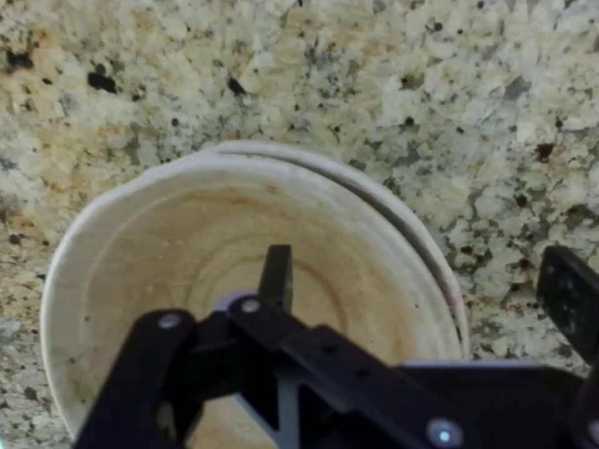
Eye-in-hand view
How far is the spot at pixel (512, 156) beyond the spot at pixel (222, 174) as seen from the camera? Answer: 1.5 inches
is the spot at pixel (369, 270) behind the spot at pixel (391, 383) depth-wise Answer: yes
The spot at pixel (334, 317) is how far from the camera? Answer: 10.5 inches
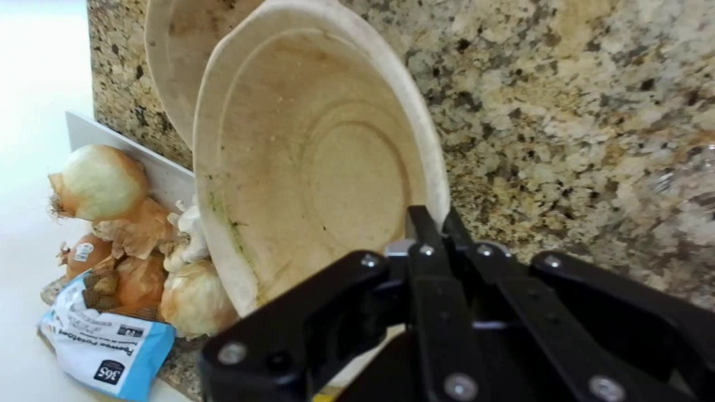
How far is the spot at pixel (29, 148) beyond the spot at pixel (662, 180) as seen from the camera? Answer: 10.7 inches
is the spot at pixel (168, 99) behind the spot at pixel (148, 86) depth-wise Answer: no
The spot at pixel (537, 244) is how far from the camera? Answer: 14.5 inches
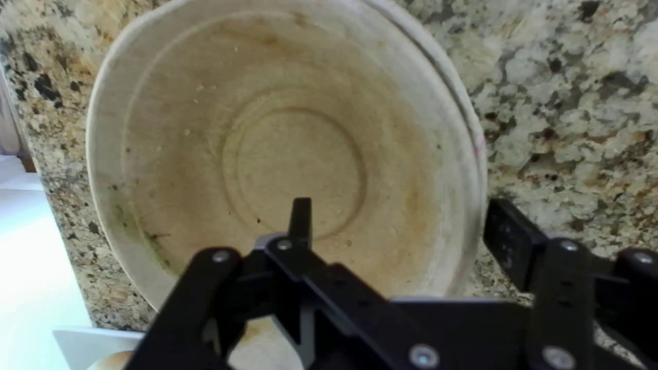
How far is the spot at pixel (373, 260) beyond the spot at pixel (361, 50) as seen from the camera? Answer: 3.3 inches
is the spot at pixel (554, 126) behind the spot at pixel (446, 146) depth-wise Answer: yes
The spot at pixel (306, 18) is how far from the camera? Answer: 6.4 inches
